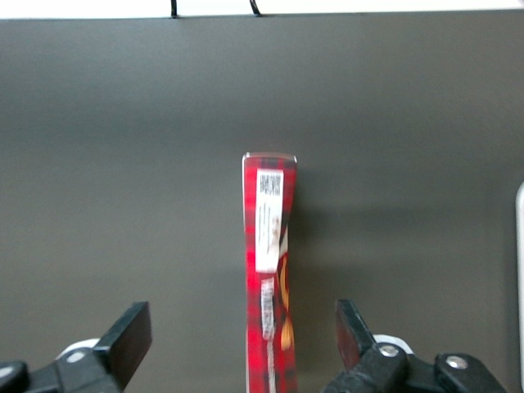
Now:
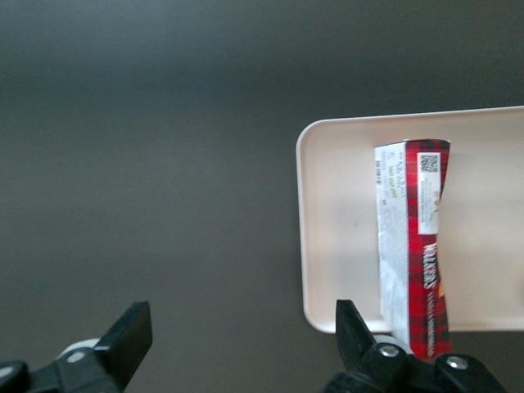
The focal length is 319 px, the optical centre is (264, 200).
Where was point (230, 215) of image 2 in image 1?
[431, 276]
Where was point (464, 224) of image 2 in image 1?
out of view
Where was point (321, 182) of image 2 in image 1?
out of view
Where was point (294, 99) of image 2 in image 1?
[507, 144]
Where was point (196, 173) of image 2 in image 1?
[392, 228]
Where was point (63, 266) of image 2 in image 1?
[220, 344]
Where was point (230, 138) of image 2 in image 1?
[433, 188]
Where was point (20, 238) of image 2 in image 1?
[165, 311]
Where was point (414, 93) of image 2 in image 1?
out of view
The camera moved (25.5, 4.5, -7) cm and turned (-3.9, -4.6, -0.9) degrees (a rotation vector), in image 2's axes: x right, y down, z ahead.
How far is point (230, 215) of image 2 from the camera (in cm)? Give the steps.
Match in image 1: (431, 276)
Lens distortion: small
Without the rotation = (431, 276) rotated by (3.9, 4.6, 0.9) degrees = (461, 259)
Shift in x = 461 - 230 = 231 px
Pixels from centre = 461 - 264 = 197 px
Depth = (focal length * move right - pixels from centre * move ahead) / shift = (319 * 25.5 - 197 * (-7)) / 231 = (8134.5 - (-1379)) / 231 = 9513.5 / 231 = 41.2 cm
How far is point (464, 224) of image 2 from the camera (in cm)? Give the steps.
Match in image 1: out of view, so can't triangulate
Depth ~ 38.3 cm
